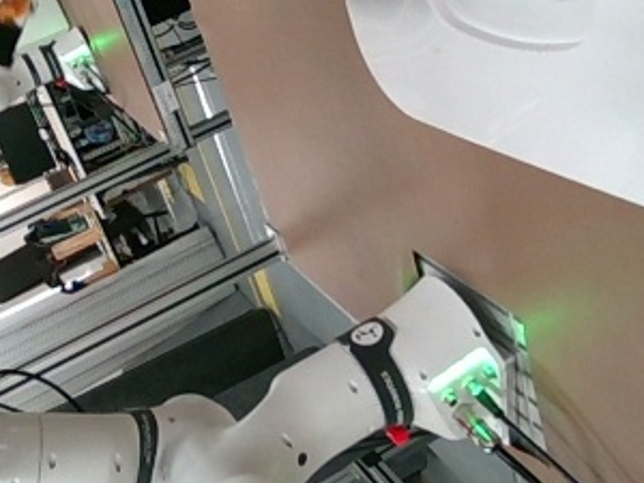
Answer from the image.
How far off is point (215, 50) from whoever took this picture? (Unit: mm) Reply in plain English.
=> Approximately 1420 mm.
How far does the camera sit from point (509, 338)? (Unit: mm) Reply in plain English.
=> 933 mm from the camera.
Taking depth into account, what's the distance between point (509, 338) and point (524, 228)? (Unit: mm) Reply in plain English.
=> Straight line: 182 mm.
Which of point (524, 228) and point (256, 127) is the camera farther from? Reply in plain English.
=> Point (256, 127) is further.
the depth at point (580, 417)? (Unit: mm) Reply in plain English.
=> 874 mm or so.
